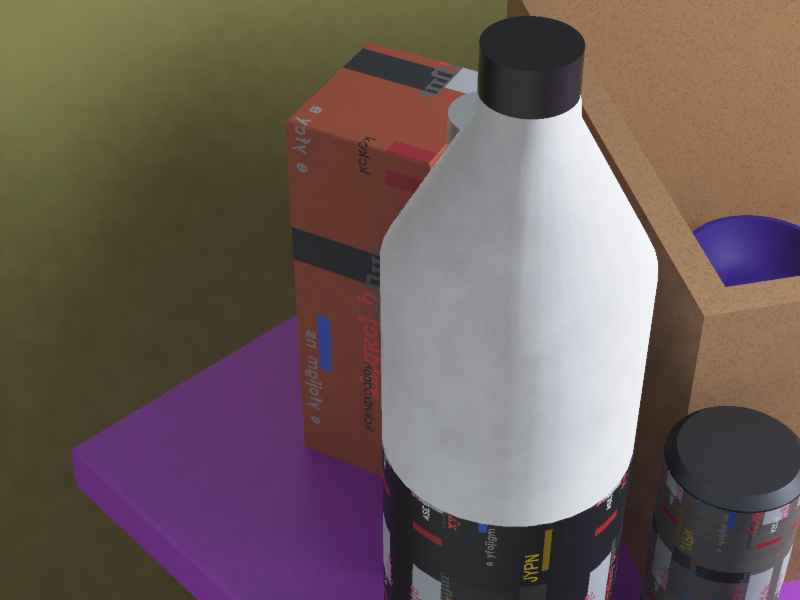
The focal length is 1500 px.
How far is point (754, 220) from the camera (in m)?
0.825
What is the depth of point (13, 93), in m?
0.828
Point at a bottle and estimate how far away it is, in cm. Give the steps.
Pixel: (513, 343)
Opposite edges: (380, 307), (653, 307)
Size in pixels = 653 - 380 = 273 px
True size: about 8.5 cm
Depth = focal length * true size / size in pixels = 1500 * 8.5 / 273 = 46.7 cm
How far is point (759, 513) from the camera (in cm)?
53.2
